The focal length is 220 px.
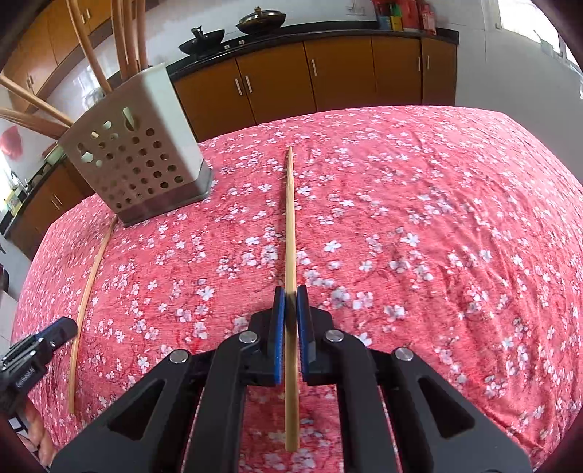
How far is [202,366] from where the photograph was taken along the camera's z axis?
0.067m

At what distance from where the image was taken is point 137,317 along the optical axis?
0.465 feet

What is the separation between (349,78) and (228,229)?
1.370 metres

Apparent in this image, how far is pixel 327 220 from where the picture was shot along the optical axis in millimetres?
167

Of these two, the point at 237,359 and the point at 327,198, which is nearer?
the point at 237,359

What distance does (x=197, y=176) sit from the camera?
0.674 ft

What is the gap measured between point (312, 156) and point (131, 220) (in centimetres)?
22.5

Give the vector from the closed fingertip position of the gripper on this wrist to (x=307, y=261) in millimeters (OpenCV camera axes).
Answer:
(10, -20, 19)

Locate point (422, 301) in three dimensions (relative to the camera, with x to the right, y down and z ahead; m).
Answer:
(0.077, 0.038, 0.112)

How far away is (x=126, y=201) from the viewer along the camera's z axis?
201 millimetres

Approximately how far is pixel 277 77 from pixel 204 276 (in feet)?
4.200

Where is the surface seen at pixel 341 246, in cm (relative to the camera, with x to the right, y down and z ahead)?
(3.4, 0.7, 15.0)

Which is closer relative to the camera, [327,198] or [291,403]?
[291,403]

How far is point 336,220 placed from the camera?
0.165 m

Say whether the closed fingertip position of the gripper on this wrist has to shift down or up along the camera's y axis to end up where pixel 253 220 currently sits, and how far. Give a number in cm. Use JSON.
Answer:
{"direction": "up", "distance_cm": 4.9}

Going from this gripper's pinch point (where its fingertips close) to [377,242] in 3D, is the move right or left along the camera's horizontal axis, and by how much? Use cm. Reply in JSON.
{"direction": "right", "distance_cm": 5.8}

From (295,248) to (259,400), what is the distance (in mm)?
102

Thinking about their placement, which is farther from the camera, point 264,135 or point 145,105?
point 264,135

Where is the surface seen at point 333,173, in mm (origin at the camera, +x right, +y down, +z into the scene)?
(40, -59, 204)

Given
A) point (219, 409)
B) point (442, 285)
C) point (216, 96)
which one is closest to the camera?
point (219, 409)

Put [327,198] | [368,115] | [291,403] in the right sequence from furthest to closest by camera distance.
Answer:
1. [368,115]
2. [327,198]
3. [291,403]

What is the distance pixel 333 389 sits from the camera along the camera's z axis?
9.4cm

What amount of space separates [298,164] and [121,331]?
0.758ft

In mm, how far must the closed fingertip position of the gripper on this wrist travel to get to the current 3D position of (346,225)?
68

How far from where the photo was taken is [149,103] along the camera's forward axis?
131 mm

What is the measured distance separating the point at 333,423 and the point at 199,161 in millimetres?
251

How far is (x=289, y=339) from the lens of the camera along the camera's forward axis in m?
0.112
